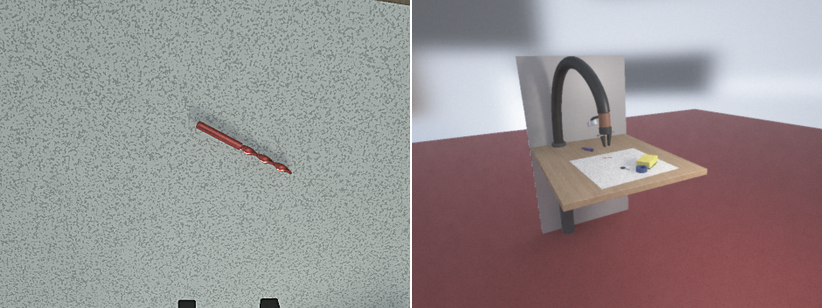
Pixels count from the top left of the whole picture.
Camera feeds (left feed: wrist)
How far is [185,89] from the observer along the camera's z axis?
6.64 inches

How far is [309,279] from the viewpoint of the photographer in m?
0.218

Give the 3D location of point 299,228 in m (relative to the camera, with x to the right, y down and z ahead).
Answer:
(0.050, 0.040, 0.203)

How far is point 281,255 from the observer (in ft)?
0.688

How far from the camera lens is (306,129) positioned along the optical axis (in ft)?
0.593

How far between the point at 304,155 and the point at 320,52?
0.049 meters

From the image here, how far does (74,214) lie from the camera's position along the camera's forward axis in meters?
0.190

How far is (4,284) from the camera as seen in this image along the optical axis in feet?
0.670

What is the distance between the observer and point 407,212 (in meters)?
0.204

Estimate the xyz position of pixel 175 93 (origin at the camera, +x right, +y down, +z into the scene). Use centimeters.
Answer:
(-1.3, -2.7, 16.9)

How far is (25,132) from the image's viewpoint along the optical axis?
171 millimetres

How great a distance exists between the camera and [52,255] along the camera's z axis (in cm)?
19.9

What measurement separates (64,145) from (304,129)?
0.373ft

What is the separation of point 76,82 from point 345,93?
12.1cm

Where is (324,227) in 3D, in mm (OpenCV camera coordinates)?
(64, 39, 204)
